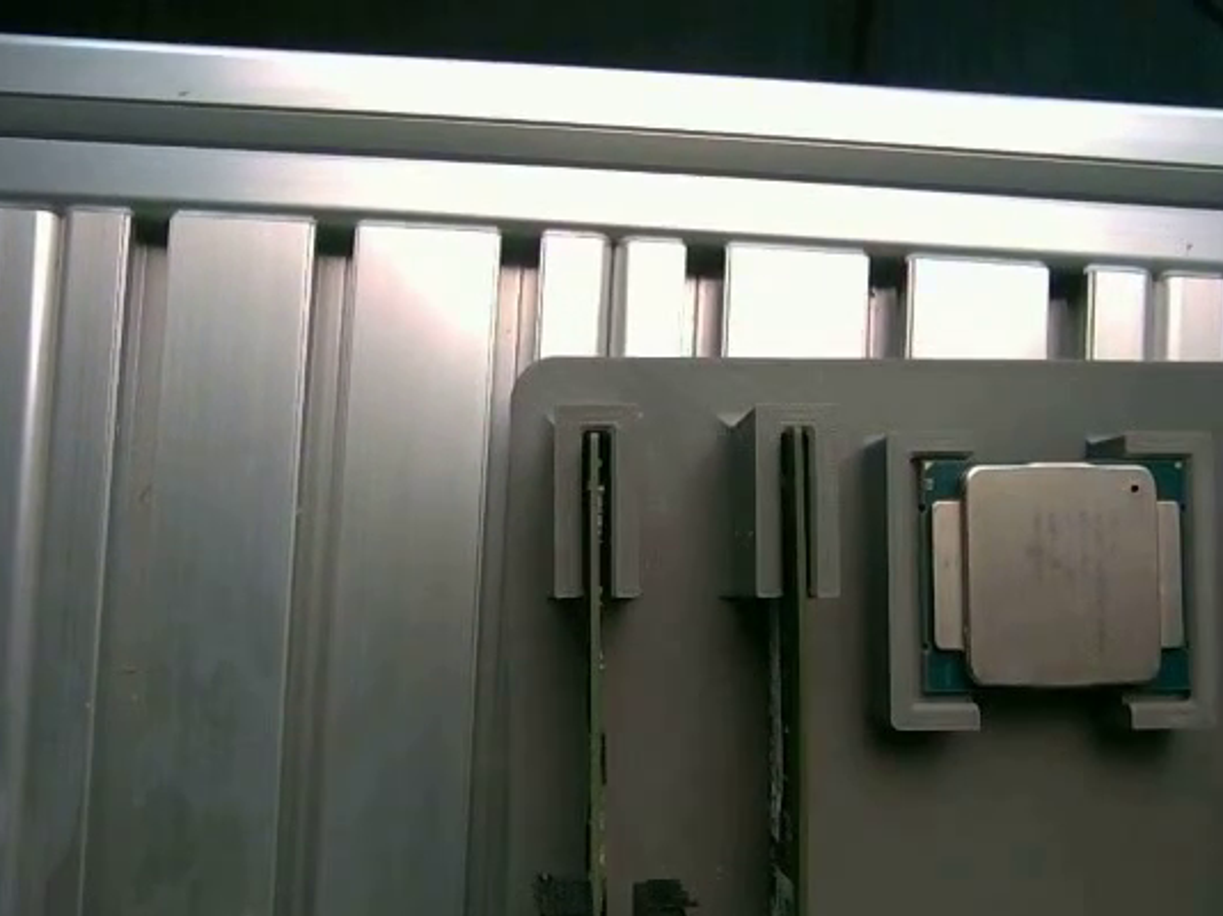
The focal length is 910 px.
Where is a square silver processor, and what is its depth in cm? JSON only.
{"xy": [1061, 539], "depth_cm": 17.1}
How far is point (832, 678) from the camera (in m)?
0.182
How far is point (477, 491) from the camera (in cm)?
19.1
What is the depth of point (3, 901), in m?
0.187
